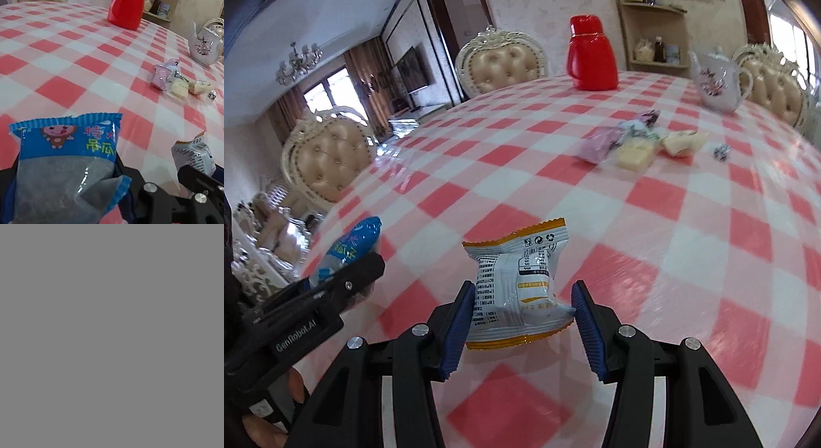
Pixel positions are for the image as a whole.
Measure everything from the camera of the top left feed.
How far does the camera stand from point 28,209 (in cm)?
7.4

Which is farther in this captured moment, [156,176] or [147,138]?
[147,138]

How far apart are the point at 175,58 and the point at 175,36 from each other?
45.7 centimetres

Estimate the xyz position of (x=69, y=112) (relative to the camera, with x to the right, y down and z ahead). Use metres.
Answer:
(-0.053, 0.001, 0.220)

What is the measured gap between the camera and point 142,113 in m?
0.269

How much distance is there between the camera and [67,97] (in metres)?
0.239

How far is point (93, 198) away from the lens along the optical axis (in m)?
0.082

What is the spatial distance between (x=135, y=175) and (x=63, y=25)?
512 millimetres

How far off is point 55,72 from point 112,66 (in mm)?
124

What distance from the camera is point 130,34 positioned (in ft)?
1.971

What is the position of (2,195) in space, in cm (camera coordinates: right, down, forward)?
(-5.1, 4.2, 6.8)

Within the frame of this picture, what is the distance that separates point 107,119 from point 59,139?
0.113 feet

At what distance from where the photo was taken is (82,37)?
0.437 meters

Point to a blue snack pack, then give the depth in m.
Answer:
(64,174), 0.086 m

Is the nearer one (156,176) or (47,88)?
(156,176)

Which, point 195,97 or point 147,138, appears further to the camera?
point 195,97

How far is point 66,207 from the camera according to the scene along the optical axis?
77 mm

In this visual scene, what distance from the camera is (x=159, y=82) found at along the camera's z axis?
1.112 ft
